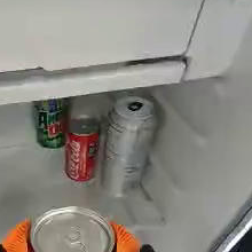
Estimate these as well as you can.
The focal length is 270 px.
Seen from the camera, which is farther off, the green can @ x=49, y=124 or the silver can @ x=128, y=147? the green can
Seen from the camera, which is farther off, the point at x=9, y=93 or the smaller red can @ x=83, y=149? the smaller red can @ x=83, y=149
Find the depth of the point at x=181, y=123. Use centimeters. 36.6 cm
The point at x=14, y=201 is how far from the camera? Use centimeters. 43.1 cm
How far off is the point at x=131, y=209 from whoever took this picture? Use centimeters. 44.7 cm
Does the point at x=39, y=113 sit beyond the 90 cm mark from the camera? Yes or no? no
